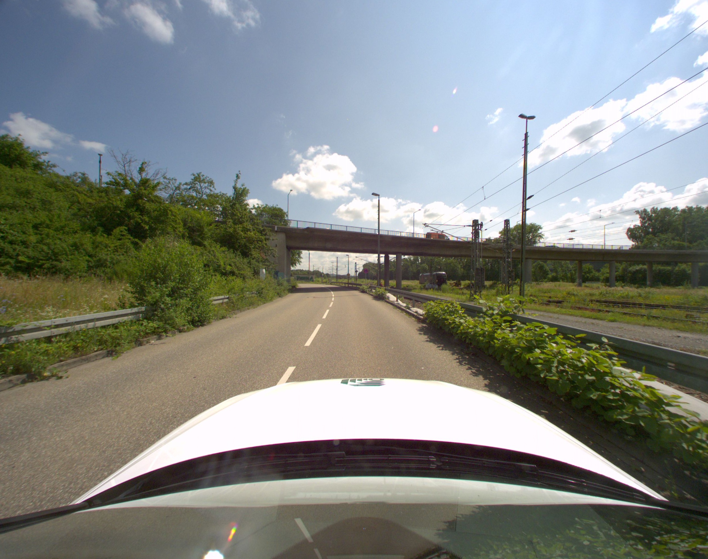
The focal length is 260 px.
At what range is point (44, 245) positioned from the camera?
45.8 feet

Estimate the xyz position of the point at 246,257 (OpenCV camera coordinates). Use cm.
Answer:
(-1045, -189, 2462)

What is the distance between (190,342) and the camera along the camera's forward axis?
22.2ft

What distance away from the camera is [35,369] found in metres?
4.45

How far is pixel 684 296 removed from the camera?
70.5ft

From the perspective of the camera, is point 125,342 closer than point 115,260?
Yes

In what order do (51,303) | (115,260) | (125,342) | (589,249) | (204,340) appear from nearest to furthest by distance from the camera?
(125,342)
(204,340)
(51,303)
(115,260)
(589,249)

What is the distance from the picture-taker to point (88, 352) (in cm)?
536

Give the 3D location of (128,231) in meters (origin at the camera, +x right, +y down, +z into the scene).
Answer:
(-16.39, -3.26, 18.86)

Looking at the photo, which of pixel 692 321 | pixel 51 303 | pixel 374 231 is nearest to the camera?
pixel 51 303

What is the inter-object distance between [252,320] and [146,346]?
4051 millimetres

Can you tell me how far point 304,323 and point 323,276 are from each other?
2806 inches

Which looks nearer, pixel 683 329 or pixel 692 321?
pixel 683 329

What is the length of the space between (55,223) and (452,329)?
869 inches

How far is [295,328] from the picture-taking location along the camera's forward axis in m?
8.45

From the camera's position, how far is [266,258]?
2613 centimetres

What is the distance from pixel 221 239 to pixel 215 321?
16.4 meters

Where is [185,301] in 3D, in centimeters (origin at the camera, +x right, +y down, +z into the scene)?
(-552, 73, 840)

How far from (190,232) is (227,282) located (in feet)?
45.7

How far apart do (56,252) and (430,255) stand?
178ft

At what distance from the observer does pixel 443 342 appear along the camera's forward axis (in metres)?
6.10

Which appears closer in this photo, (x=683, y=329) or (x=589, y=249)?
(x=683, y=329)

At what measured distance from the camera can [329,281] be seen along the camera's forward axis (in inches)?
3138
